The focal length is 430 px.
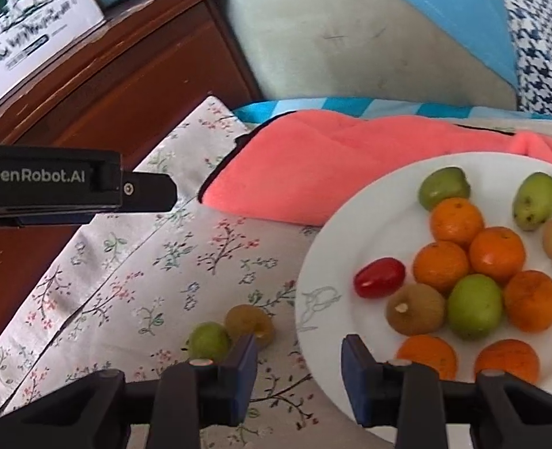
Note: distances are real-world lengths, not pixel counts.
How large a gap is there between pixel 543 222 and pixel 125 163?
38.6 centimetres

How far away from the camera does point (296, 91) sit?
0.511 metres

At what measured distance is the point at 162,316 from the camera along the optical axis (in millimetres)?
311

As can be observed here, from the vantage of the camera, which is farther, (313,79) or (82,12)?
(313,79)

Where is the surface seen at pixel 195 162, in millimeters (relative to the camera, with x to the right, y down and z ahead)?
(-85, -66, 444)

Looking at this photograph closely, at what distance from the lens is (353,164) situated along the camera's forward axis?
1.030ft

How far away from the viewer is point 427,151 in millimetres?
300

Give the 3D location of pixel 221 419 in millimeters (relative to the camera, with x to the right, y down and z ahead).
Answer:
(-13, 44, 91)

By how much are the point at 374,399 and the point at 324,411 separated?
134 millimetres

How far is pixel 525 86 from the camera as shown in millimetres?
395

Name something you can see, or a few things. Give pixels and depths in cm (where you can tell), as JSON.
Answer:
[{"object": "small green fruit", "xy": [209, 341], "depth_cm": 24.8}, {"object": "pink towel", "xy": [359, 167], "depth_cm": 31.1}, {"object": "red tomato", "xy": [379, 278], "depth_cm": 23.4}, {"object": "brown fruit", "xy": [248, 324]}]

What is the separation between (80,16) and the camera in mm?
397

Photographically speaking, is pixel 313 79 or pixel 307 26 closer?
pixel 307 26

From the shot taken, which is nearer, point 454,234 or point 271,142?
point 454,234

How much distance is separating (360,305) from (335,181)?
0.105 meters

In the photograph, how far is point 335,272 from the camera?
10.27 inches

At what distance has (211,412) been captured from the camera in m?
0.090

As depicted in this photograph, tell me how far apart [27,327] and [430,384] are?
380 millimetres
